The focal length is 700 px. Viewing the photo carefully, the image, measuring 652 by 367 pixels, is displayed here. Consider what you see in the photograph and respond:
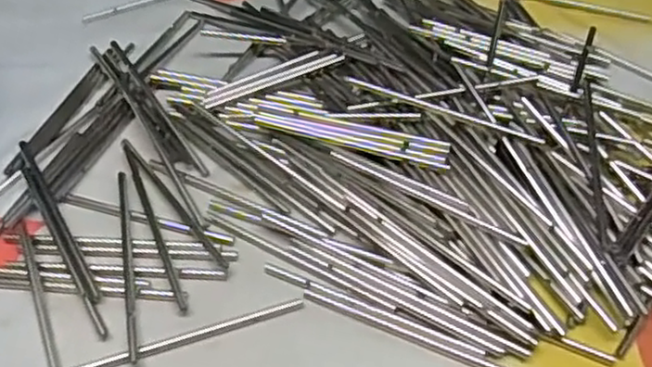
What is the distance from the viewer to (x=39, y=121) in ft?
1.429

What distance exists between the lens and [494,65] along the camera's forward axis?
459 mm

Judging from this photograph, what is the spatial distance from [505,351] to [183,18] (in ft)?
1.052

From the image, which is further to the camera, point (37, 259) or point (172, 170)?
point (172, 170)

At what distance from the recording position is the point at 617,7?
515 mm

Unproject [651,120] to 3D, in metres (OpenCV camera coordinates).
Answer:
(0.206, -0.041, 0.441)

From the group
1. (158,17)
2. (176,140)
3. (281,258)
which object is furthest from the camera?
(158,17)

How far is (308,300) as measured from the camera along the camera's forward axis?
0.368m

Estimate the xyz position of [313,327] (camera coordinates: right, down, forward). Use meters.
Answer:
(-0.007, 0.073, 0.358)

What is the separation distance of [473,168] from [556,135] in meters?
0.057

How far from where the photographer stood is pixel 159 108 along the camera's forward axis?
441mm

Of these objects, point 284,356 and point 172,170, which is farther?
point 172,170

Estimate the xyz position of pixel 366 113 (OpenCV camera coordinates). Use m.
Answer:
(0.025, -0.044, 0.432)

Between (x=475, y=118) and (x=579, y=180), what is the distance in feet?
0.232

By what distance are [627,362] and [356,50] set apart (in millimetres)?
246

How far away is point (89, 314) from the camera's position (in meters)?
0.359

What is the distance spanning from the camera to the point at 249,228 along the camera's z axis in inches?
15.42

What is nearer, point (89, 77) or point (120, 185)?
point (120, 185)

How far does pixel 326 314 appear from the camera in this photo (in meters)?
0.362

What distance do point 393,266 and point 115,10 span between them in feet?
0.961

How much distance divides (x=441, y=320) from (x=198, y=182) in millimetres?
162

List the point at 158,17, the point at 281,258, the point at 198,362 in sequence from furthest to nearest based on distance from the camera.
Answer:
the point at 158,17 → the point at 281,258 → the point at 198,362

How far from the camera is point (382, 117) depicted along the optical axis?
1.408ft
